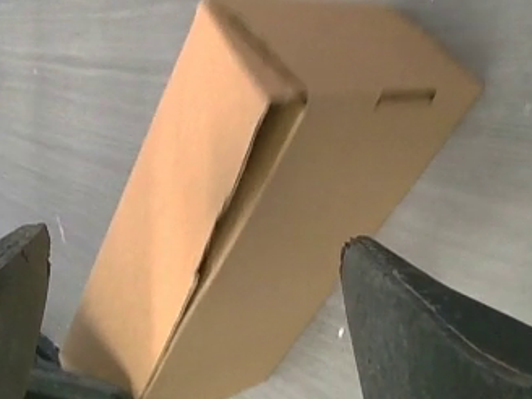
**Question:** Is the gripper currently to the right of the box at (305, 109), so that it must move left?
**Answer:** No.

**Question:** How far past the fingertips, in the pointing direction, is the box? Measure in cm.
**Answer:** 3.2cm.

